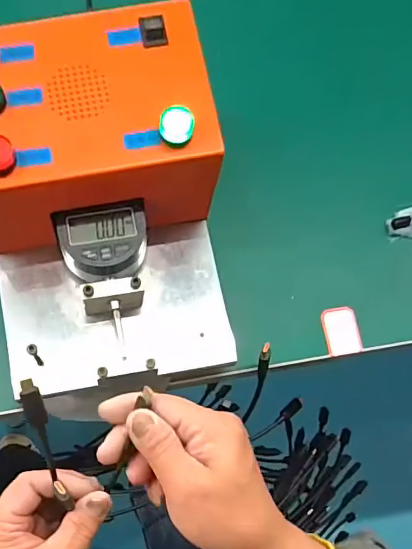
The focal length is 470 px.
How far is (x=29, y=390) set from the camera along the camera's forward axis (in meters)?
0.22

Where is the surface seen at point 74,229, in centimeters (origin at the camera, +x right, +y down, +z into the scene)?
(-8.4, -2.4, 30.8)

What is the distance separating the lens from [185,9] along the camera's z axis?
1.130 ft

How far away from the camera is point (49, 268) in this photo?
327 millimetres

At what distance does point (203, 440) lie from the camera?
0.770ft

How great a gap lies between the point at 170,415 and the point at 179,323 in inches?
3.36

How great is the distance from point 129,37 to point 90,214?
10.0 cm

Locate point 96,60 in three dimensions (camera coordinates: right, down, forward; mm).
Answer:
(-68, -115, 318)

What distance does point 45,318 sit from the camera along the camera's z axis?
0.31 m

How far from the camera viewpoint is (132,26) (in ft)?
1.08

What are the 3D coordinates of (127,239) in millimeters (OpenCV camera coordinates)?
(-51, -17, 309)

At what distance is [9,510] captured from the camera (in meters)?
0.22

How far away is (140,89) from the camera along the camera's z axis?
1.030 feet

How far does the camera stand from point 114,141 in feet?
0.97
